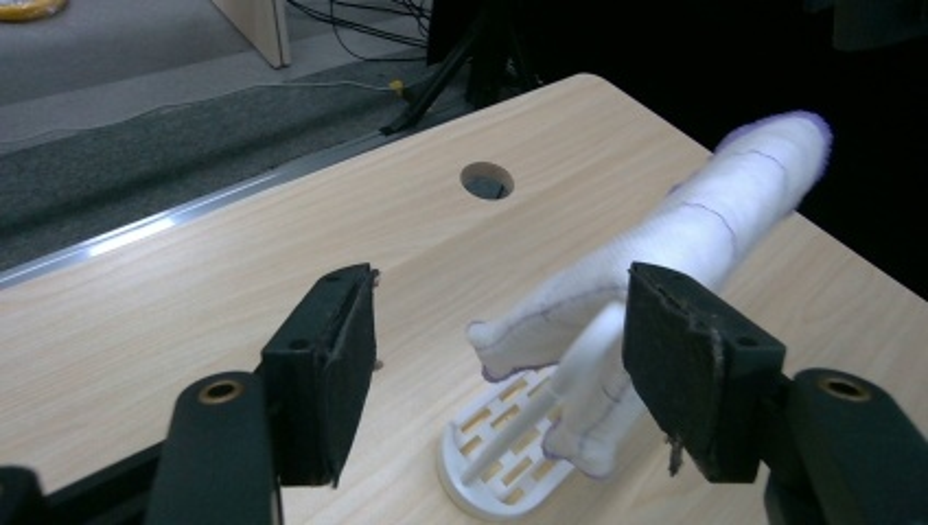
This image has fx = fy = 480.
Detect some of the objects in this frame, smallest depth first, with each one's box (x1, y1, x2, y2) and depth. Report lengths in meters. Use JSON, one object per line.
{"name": "white fabric hand", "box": [466, 112, 832, 477], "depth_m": 0.157}
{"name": "white plastic stand", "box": [438, 304, 624, 521], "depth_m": 0.244}
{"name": "black tripod", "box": [381, 0, 541, 136], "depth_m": 1.377}

